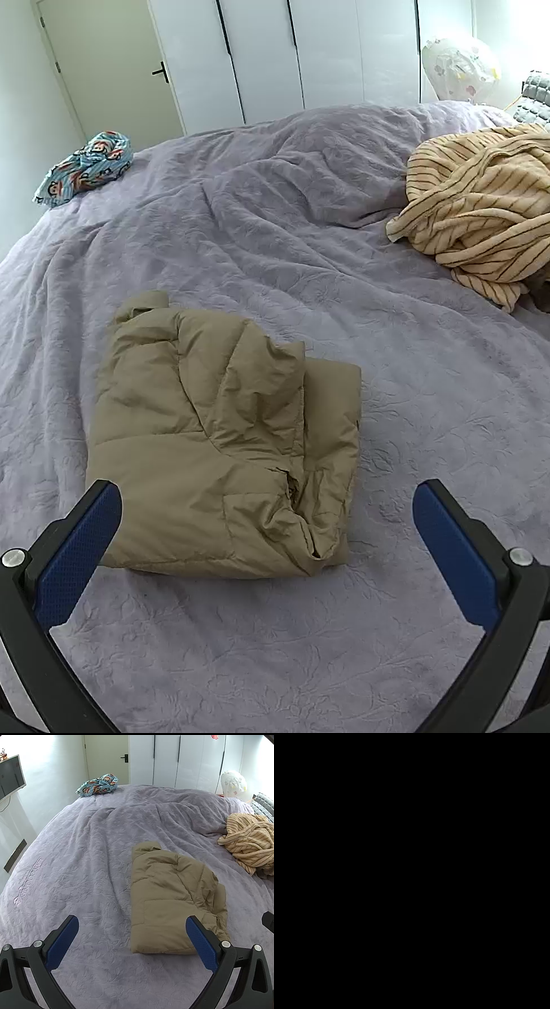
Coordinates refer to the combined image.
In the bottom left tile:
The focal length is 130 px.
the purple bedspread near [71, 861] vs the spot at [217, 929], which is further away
It would be the purple bedspread near [71, 861].

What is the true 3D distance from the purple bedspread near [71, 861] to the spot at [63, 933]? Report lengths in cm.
I'd say 49.0 cm.

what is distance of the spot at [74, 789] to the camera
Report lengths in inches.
72.5 in.

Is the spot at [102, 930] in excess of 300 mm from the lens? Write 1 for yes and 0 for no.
1

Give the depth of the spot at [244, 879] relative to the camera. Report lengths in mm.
The spot at [244, 879] sits about 503 mm away.

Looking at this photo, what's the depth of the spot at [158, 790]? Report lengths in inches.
It's 40.7 in away.

